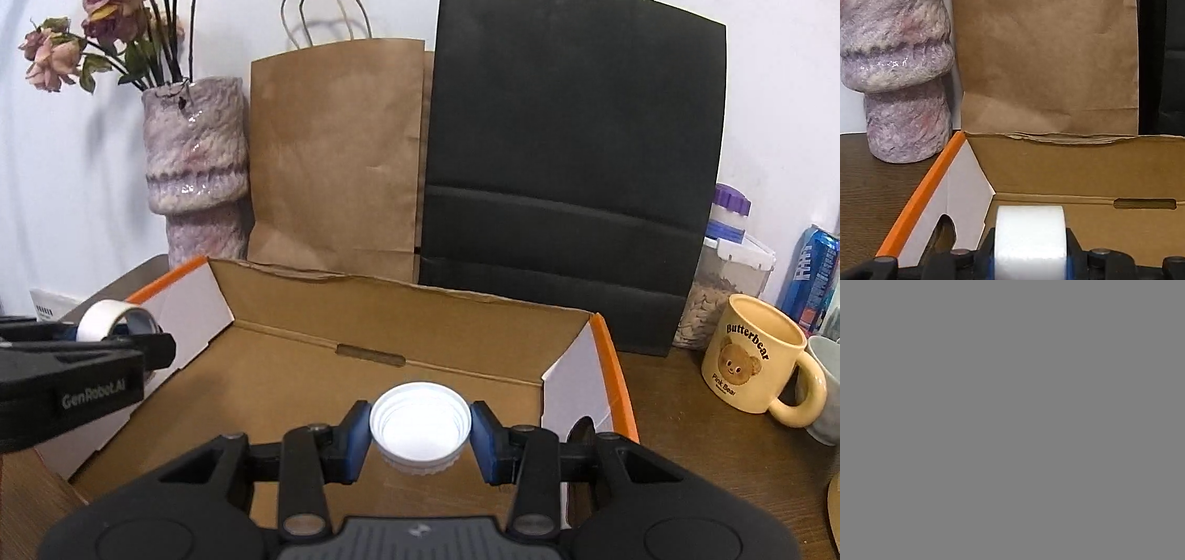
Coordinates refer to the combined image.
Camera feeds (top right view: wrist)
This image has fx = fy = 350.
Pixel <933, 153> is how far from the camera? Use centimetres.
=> The depth of pixel <933, 153> is 40.3cm.
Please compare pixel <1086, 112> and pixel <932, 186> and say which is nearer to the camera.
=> In this photo, of pixel <1086, 112> and pixel <932, 186>, the one closer to the camera is pixel <932, 186>.
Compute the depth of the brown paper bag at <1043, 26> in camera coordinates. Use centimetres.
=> In camera coordinates, the brown paper bag at <1043, 26> has a depth of 35.3cm.
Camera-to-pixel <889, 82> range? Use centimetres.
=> Looking through the camera, pixel <889, 82> is about 33.5cm away.
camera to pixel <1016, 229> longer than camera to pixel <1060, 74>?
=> no
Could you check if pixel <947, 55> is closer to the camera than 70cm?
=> yes
